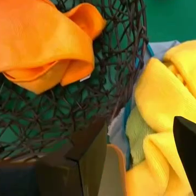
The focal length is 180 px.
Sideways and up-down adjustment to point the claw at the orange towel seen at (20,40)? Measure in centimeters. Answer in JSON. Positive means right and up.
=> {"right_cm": -14.8, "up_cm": 4.5}
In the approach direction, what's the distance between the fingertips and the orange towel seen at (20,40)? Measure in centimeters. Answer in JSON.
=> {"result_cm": 15.1}
